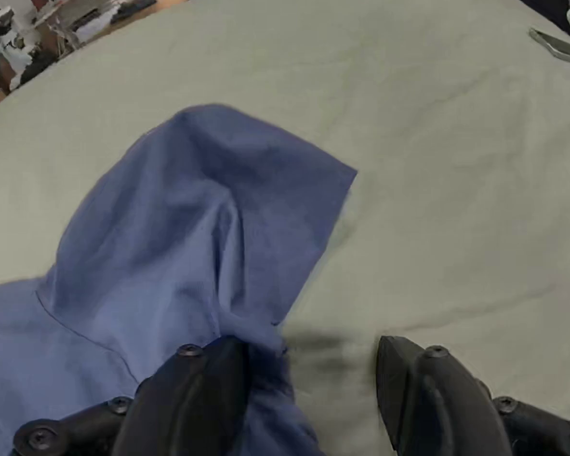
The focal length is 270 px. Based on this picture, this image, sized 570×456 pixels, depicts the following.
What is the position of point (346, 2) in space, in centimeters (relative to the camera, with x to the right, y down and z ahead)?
(7.6, -30.7, 28.2)

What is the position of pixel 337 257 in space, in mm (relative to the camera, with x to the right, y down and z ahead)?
(27, 15, 138)

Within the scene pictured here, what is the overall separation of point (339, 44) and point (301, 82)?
77 mm

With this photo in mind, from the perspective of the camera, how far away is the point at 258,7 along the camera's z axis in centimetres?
31.0

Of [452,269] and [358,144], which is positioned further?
[358,144]

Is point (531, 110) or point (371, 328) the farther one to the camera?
point (531, 110)

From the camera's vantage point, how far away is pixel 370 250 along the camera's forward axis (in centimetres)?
12.5

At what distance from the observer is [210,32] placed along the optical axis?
0.285 metres

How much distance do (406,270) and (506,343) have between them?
0.063m

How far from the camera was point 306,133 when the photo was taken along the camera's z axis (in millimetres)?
167

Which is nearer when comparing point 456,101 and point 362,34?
point 456,101

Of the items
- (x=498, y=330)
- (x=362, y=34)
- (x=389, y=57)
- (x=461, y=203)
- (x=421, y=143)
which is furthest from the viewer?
(x=362, y=34)

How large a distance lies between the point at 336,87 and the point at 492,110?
0.411 ft

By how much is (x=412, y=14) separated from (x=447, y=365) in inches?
14.68

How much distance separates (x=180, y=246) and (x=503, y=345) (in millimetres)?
197

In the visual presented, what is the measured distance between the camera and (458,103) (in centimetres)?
16.3

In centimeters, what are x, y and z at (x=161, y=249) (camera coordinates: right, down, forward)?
(-8.7, 1.5, 18.2)

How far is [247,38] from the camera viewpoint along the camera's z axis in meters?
0.253

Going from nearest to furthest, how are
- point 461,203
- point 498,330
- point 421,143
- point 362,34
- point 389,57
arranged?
point 498,330
point 461,203
point 421,143
point 389,57
point 362,34

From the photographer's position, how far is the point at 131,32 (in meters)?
0.405

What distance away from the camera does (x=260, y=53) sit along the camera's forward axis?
0.751ft

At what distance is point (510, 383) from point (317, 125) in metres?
0.183

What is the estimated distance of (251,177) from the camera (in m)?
0.196
